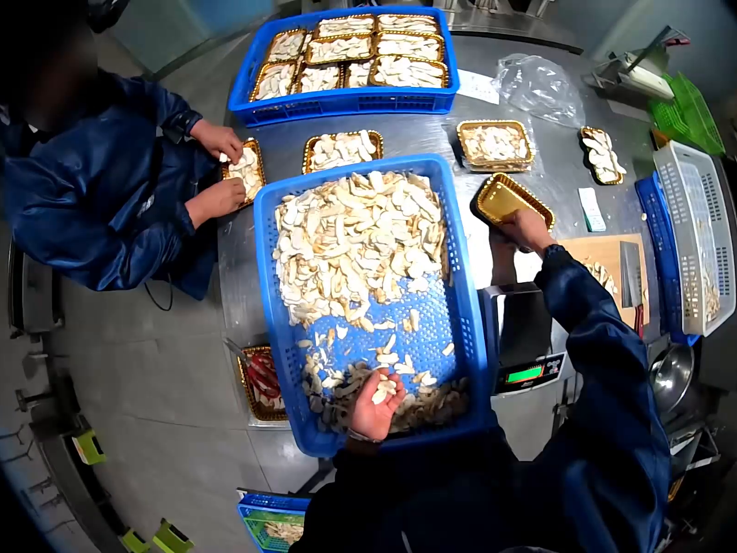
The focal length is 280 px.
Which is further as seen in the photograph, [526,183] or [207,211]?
[526,183]

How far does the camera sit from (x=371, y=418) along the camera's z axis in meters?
0.405

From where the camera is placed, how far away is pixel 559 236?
599mm

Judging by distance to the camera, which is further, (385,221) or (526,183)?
(526,183)

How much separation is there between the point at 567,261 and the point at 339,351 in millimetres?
493

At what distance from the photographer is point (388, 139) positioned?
654 millimetres

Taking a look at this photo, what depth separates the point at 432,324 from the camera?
59.9 centimetres

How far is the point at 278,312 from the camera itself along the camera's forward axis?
57.2cm

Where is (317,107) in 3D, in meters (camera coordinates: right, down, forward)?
(-0.137, -0.429, 0.623)

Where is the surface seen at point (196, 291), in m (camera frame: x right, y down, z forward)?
(-0.495, 0.041, 0.707)

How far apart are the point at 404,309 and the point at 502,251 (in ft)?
0.867

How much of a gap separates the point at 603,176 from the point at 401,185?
59.2cm

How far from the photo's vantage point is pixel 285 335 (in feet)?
1.899

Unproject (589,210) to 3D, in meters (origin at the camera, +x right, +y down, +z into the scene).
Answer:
(0.597, -0.180, 0.581)

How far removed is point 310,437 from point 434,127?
2.594 feet

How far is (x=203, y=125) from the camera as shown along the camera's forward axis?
548mm

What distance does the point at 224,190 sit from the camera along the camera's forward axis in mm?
544

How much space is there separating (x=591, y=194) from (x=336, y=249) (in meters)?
0.702

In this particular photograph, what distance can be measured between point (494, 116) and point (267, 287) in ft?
2.380

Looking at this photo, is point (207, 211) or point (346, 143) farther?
point (346, 143)

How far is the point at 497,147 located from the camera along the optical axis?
0.585m
